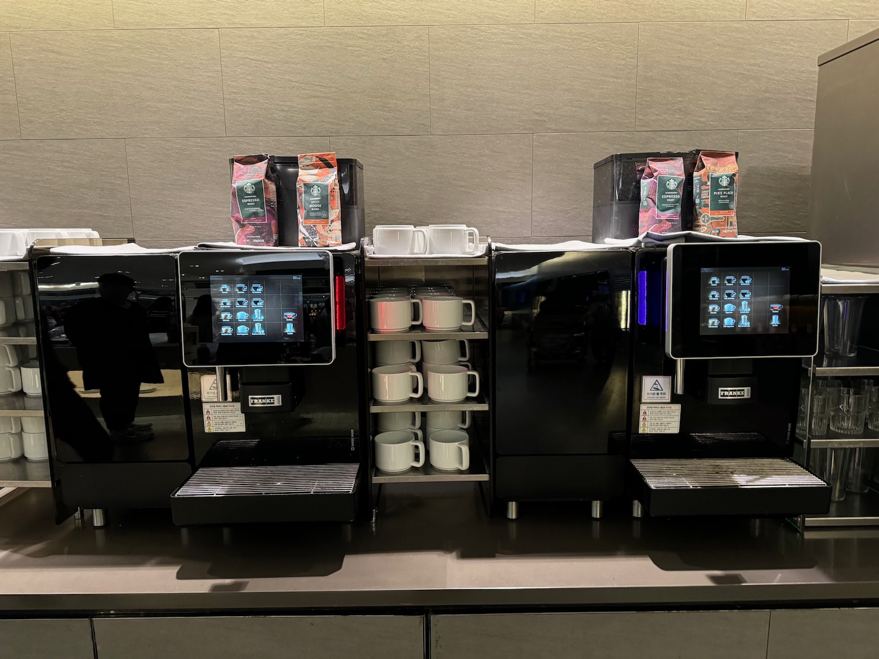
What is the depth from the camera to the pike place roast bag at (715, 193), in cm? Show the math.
Opposite edges: (716, 151), (714, 235)
Physical size across the view ≈ 20.6 cm
Size in the image = √((716 - 714)² + (235 - 151)²) = 84 px
Focal length ≈ 560 px
Depth = focal length · physical size / size in the image = 560 · 20.6 / 84 = 137.3 cm
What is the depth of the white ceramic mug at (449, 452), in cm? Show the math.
Opposite edges: (449, 429), (449, 470)
Physical size across the view ≈ 9.9 cm
Size in the image = 470 - 429 = 41 px
Depth = focal length · physical size / size in the image = 560 · 9.9 / 41 = 135.2 cm
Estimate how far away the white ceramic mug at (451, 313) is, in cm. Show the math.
Opposite edges: (422, 313), (475, 312)
Physical size across the view ≈ 12.4 cm
Size in the image = √((475 - 422)² + (313 - 312)²) = 53 px
Depth = focal length · physical size / size in the image = 560 · 12.4 / 53 = 131.0 cm
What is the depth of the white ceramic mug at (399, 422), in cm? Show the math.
Opposite edges: (377, 422), (420, 421)
Physical size across the view ≈ 11.3 cm
Size in the image = √((420 - 377)² + (422 - 421)²) = 43 px
Depth = focal length · physical size / size in the image = 560 · 11.3 / 43 = 147.2 cm
